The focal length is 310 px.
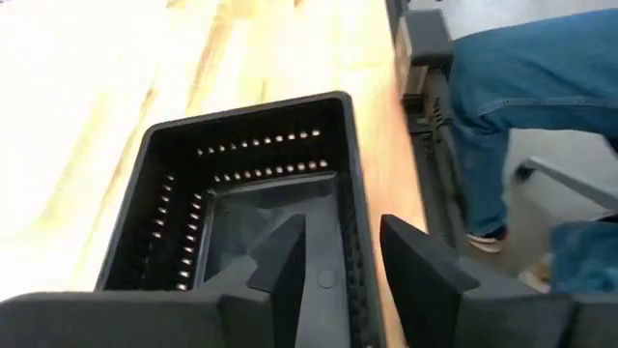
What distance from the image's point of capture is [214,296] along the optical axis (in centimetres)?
3.8

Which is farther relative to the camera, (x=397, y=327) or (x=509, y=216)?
(x=509, y=216)

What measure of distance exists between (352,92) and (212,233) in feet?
0.50

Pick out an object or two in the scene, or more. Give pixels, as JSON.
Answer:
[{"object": "black mesh basket", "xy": [241, 184]}]

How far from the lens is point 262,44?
313mm

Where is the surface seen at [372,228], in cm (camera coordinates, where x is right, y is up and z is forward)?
(3.7, -3.1, 18.9)

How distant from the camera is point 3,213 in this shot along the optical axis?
25.7 cm

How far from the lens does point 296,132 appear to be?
180mm

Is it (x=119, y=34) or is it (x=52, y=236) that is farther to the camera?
(x=119, y=34)

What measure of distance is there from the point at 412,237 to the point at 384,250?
1.5 centimetres

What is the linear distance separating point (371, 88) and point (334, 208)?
0.11 m

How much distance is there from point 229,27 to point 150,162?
0.23 metres

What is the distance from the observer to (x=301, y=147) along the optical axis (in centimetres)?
18.7

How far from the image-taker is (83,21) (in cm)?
41.9

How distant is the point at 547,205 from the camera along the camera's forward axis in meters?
0.97

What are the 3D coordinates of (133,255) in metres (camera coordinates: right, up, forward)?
(-0.087, -0.038, 0.152)

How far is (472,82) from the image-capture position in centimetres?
53.7

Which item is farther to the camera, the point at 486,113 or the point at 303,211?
the point at 486,113
